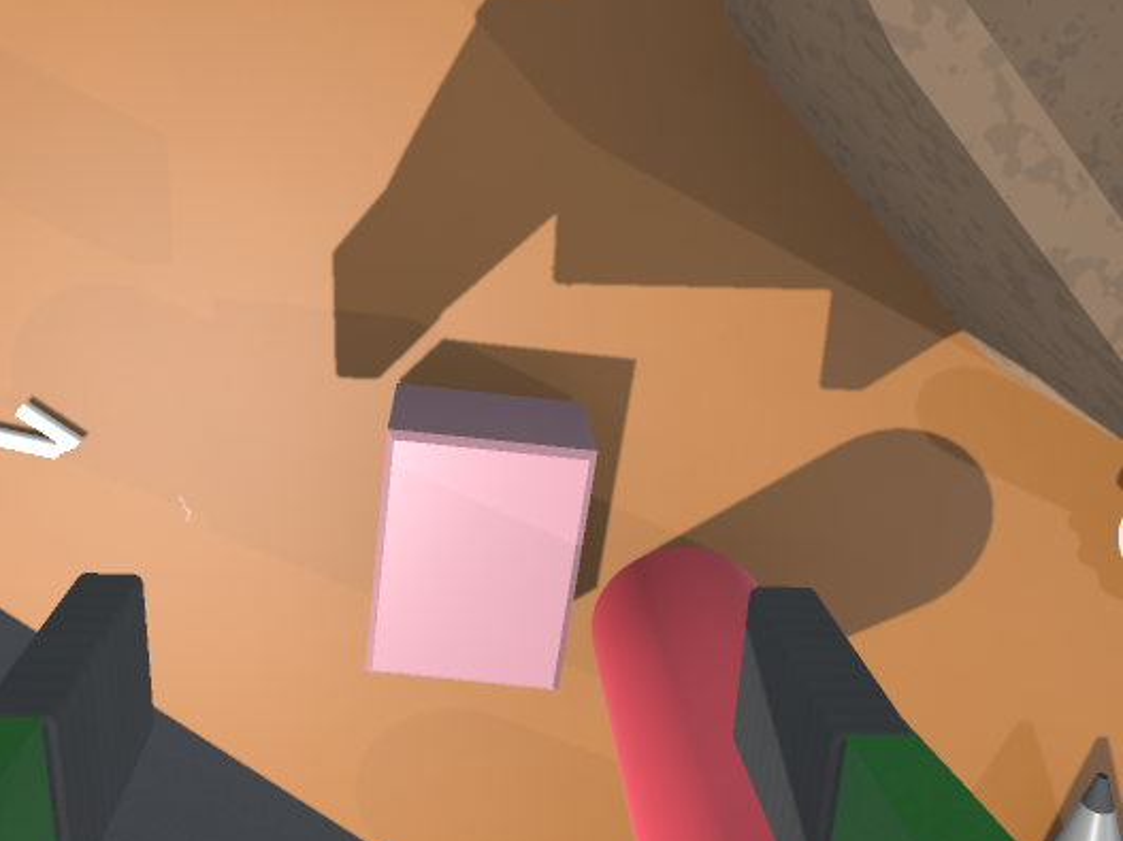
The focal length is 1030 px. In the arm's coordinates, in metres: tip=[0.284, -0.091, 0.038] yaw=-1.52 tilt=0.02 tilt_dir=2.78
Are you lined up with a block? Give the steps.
Block: at (478, 535)
Spot straight below the gripper: (449, 501)
Error right in the image ≈ 0.005 m
Error up in the image ≈ -0.005 m
Image right, in the arm's axes = (cos(yaw), sin(yaw)) = (cos(-1.52), sin(-1.52)) = (0.051, -0.999)
Image up, in the arm's axes = (-sin(yaw), cos(yaw)) = (0.999, 0.051)
Move = error right × image right + error up × image up = 0.005 × (0.051, -0.999) + (-0.005) × (0.999, 0.051) = (-0.005, -0.005) m
New position = tip + move = (0.284, -0.091) + (-0.005, -0.005) = (0.279, -0.096) m
Distance to move = √((-0.005)² + (-0.005)²) = 0.007 m
Lined up (within 0.02 m)? 0.007 < 0.02, so yes
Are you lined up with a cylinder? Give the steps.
Cylinder: at (685, 727)
Spot straight below the gripper: (449, 501)
Error right in the image ≈ 0.034 m
Error up in the image ≈ -0.023 m
Image right, in the arm's axes = (cos(yaw), sin(yaw)) = (cos(-1.52), sin(-1.52)) = (0.051, -0.999)
Image up, in the arm's axes = (-sin(yaw), cos(yaw)) = (0.999, 0.051)
Move = error right × image right + error up × image up = 0.034 × (0.051, -0.999) + (-0.023) × (0.999, 0.051) = (-0.021, -0.035) m
New position = tip + move = (0.284, -0.091) + (-0.021, -0.035) = (0.263, -0.126) m
Distance to move = √((-0.021)² + (-0.035)²) = 0.041 m
Lined up (within 0.02 m)? 0.041 ≥ 0.02, so no
